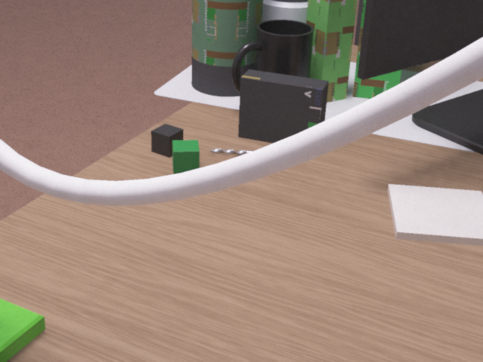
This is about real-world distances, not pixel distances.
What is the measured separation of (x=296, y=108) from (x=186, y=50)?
282.9 cm

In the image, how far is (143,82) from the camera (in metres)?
3.130

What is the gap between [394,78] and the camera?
3.023ft

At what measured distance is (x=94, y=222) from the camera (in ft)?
2.136

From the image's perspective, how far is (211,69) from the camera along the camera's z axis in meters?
0.913

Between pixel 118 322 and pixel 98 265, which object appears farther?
pixel 98 265

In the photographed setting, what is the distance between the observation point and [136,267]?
0.592m

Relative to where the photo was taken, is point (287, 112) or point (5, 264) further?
point (287, 112)

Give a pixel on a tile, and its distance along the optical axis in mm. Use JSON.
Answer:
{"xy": [437, 214], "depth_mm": 672}

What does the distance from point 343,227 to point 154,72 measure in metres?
2.686

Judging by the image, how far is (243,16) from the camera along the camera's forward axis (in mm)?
883

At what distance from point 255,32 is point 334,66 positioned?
4.17 inches

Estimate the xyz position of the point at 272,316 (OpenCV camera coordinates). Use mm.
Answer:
(23, 100, 544)

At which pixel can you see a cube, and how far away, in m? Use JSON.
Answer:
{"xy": [165, 139], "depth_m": 0.763}

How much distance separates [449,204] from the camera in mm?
690

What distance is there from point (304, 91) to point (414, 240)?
21.2 cm

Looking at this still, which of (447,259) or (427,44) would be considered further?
(427,44)

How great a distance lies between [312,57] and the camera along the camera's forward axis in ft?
2.987

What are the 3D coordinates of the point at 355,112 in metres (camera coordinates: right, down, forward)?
(0.047, -0.028, 0.305)
